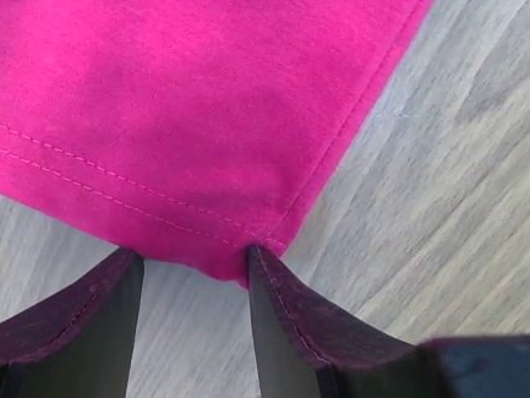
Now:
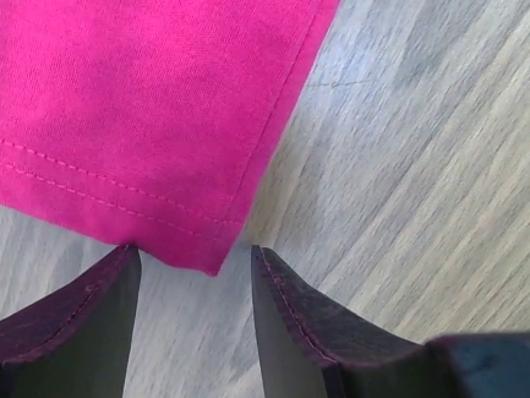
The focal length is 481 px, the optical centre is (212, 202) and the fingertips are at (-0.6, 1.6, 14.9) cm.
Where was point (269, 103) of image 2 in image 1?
[334, 129]
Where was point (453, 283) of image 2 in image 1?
[490, 319]
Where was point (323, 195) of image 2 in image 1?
[371, 223]
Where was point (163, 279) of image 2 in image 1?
[198, 297]
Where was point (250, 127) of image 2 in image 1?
[310, 151]
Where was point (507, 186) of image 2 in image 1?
out of view
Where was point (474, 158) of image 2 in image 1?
[527, 197]
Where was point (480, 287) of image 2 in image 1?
[517, 324]
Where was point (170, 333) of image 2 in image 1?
[199, 351]
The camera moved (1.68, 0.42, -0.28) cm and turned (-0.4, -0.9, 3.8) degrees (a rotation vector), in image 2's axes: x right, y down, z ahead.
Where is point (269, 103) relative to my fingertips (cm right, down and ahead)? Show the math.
Match in image 1: (334, 129)
Lens distortion: small
Without the rotation = (334, 129) rotated by (0.4, 0.9, -3.8) degrees = (337, 117)
Parallax in x = 337 - 269 = 68 px
Pixels from centre = 337 - 212 = 125 px
Depth = (focal length * move right - pixels from centre * move ahead) / parallax = (481 * 1.68 - 125 * (-0.28)) / 68 = (808.08 - (-35)) / 68 = 843.08 / 68 = 12.4 cm
Right of the camera = (x - centre x) * depth / focal length = (269 - 212) * 12.4 / 481 = 1.5 cm
Down from the camera = (y - centre y) * depth / focal length = (103 - 202) * 12.4 / 481 = -2.6 cm
From the fingertips = (right, down, depth) - fingertips = (1.5, -2.6, 12.4) - (-0.6, 1.6, 14.9) = (2.1, -4.2, -2.5) cm
Between the fingers? no
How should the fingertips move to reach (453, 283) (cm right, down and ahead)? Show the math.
Match in image 1: (490, 319)
Lens distortion: small
Without the rotation = (490, 319) rotated by (0.4, 0.9, -3.8) degrees = (507, 297)
Parallax in x = 507 - 453 = 54 px
Pixels from centre = 507 - 212 = 295 px
Depth = (focal length * move right - pixels from centre * move ahead) / parallax = (481 * 1.68 - 295 * (-0.28)) / 54 = (808.08 - (-82.6)) / 54 = 890.68 / 54 = 16.5 cm
Right of the camera = (x - centre x) * depth / focal length = (453 - 212) * 16.5 / 481 = 8.3 cm
Down from the camera = (y - centre y) * depth / focal length = (283 - 202) * 16.5 / 481 = 2.8 cm
From the fingertips = (right, down, depth) - fingertips = (8.3, 2.8, 16.5) - (-0.6, 1.6, 14.9) = (8.9, 1.2, 1.6) cm
Between the fingers? no
